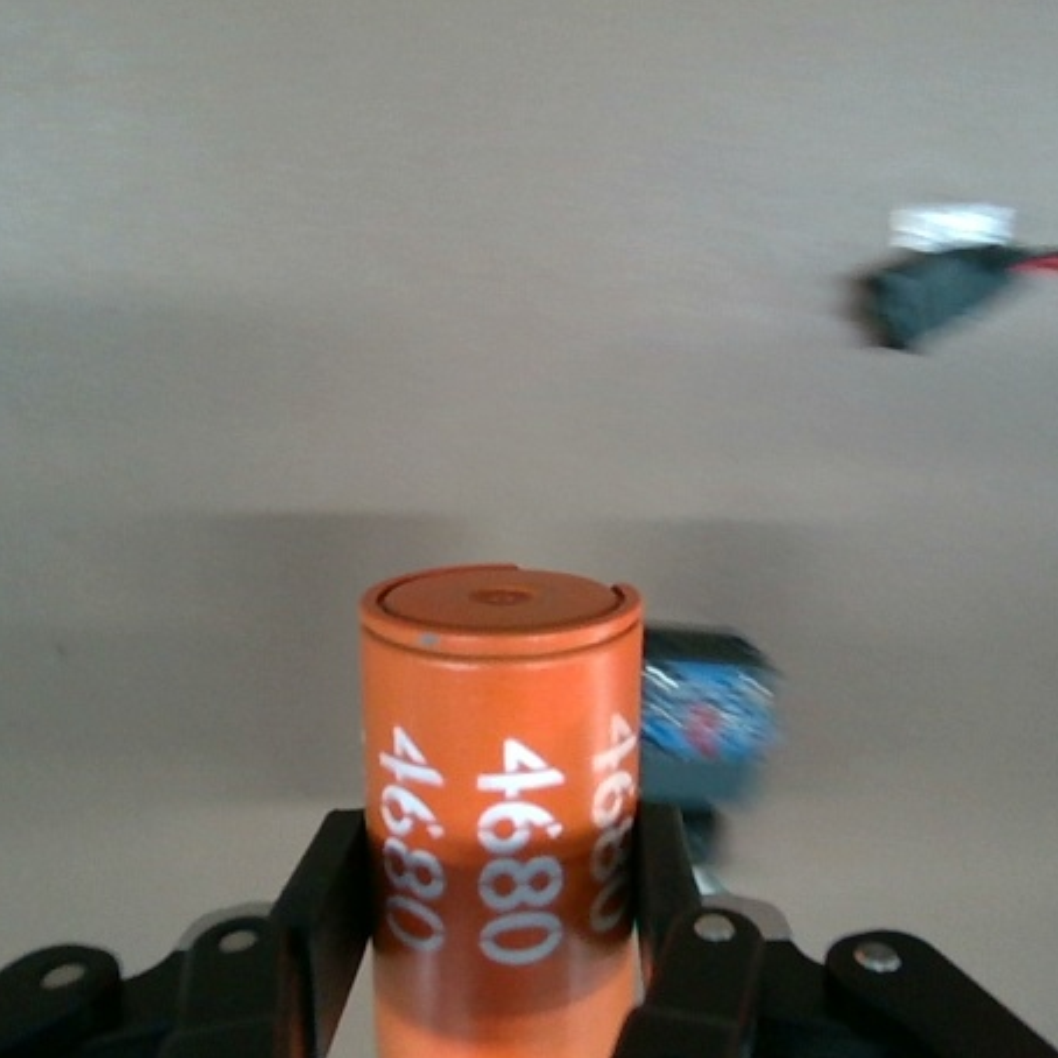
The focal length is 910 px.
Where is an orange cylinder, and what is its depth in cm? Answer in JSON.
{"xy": [497, 667], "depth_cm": 12.7}
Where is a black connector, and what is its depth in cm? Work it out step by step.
Position in the image: (917, 294)
Opposite edges: (875, 321), (998, 244)
Apparent size = sqrt((998 - 875)^2 + (321 - 244)^2) = 145 px
Actual size ≈ 3.6 cm
Depth = focal length * actual size / apparent size = 910 * 3.6 / 145 = 22.6 cm
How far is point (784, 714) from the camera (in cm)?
26.1
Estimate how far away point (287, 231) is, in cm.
21.4
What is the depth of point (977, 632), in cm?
26.1
